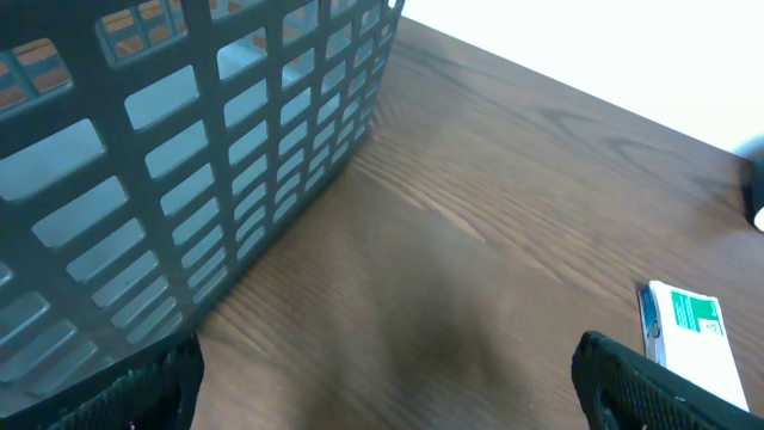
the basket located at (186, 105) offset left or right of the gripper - 6.7 cm left
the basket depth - 13.2 cm
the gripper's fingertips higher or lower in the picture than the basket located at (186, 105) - lower
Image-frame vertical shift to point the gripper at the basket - up
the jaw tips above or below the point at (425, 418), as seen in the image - above
